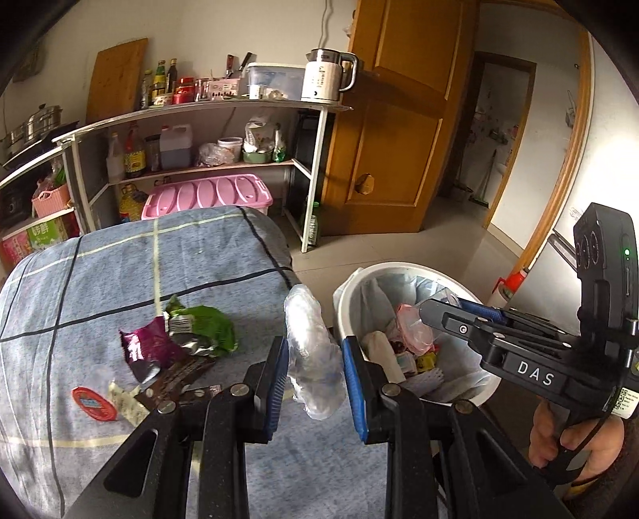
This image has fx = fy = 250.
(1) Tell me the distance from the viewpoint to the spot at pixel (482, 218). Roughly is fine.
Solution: approximately 236 centimeters
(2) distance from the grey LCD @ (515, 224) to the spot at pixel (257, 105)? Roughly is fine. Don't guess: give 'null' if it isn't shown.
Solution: null
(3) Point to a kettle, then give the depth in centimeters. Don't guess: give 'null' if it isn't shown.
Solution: (328, 76), 67 centimeters
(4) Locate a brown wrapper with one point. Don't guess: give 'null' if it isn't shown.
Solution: (176, 379)
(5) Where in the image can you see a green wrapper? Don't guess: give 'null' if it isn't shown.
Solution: (208, 323)
